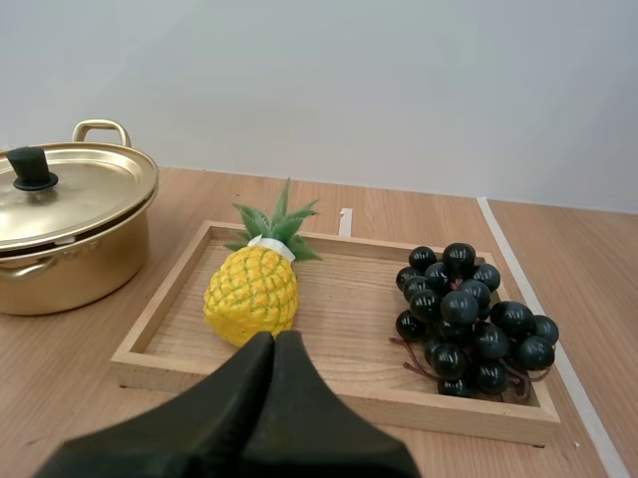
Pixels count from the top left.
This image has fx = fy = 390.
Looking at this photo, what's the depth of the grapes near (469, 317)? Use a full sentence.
Relative to the camera, the grapes near (469, 317) sits at a depth of 8 in.
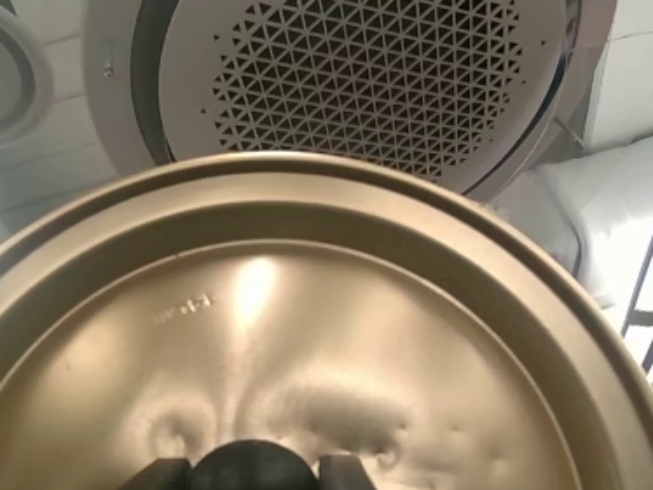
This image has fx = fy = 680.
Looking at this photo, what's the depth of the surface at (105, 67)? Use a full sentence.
Relative to the camera, the surface at (105, 67) sits at a depth of 46 in.
